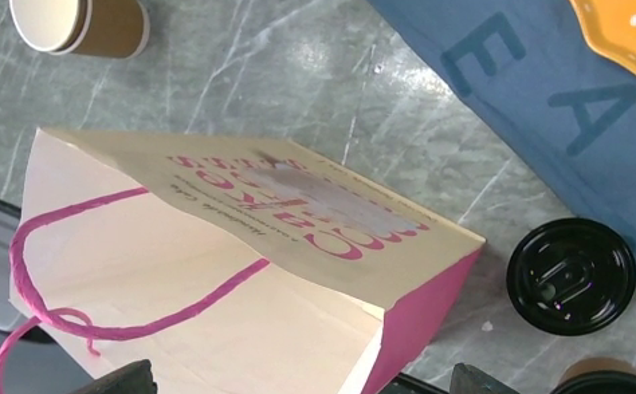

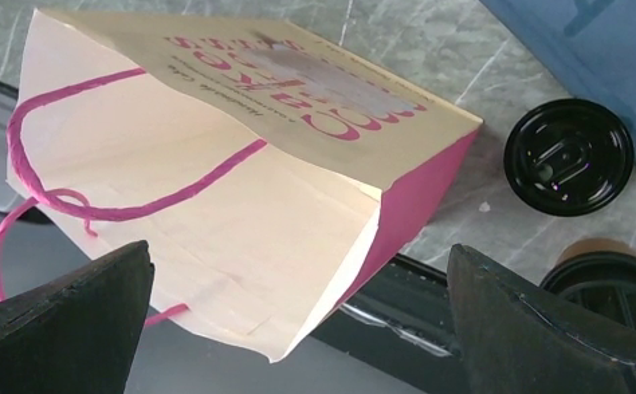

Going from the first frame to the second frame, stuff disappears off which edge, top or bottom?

Top.

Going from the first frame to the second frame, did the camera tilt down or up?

Down.

